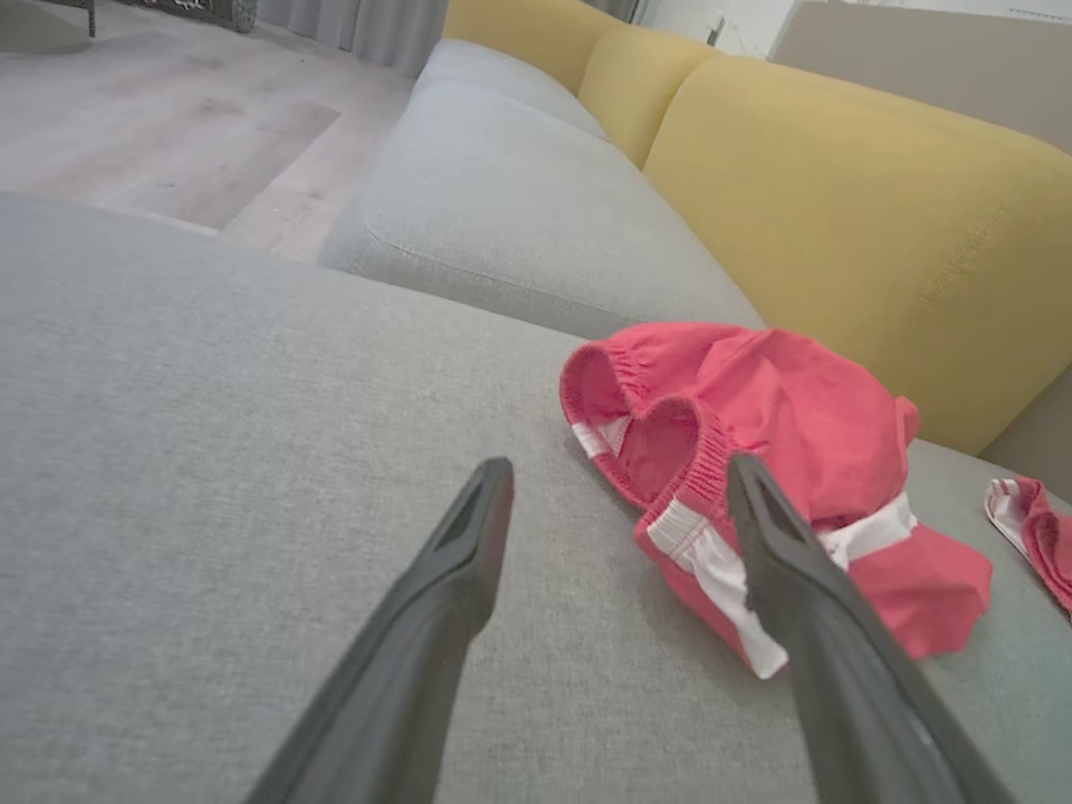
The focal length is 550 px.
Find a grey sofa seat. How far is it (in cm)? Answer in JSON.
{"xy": [508, 219], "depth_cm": 60.9}
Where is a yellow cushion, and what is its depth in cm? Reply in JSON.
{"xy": [915, 236], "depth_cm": 62.7}
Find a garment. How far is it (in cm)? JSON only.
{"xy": [816, 431], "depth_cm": 27.1}
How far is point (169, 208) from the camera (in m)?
1.01
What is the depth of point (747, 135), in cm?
102.3
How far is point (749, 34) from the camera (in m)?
1.78
